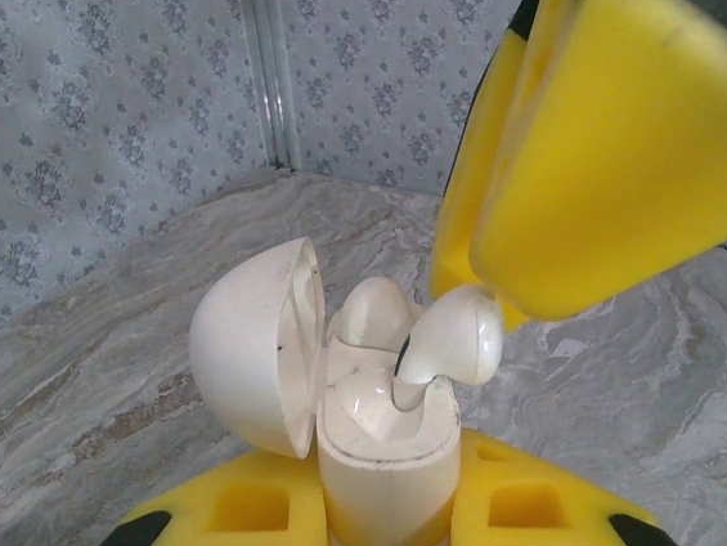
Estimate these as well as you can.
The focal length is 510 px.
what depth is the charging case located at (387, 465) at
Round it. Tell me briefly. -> Approximately 6 cm.
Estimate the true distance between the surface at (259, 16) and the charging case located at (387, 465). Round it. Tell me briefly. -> Roughly 79 cm in a straight line.
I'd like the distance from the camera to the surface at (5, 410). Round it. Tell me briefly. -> Estimated at 41 cm.
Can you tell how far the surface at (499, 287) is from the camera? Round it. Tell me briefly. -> The depth is 7 cm.
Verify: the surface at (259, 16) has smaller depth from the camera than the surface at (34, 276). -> No
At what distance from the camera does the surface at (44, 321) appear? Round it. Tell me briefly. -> The depth is 50 cm.
